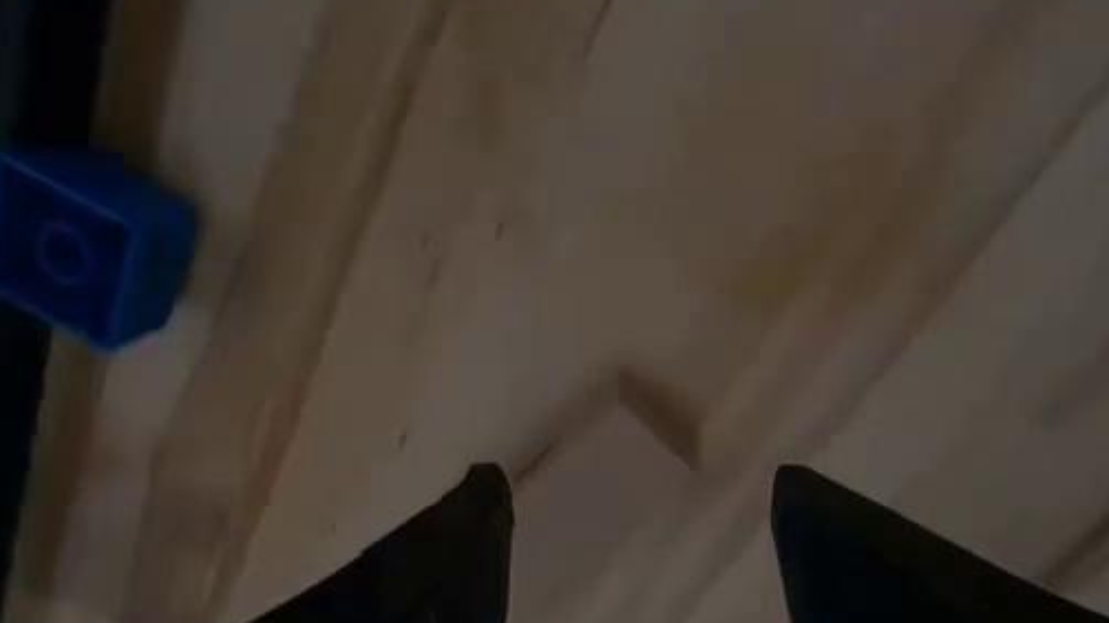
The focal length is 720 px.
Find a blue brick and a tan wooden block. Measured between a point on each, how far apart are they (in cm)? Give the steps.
Blue brick: at (87, 241), depth ~ 14.6 cm
Tan wooden block: at (617, 449), depth ~ 16.8 cm
Difference across the image ~ 11.9 cm
Depth difference = 16.8 - 14.6 = 2.2 cm
Straight-line distance = sqrt(difference across the image**2 + depth difference**2) = sqrt(11.9**2 + 2.2**2) = 12.1 cm
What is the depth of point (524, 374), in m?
0.164
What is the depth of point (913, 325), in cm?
14.5
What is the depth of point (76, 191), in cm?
13.8
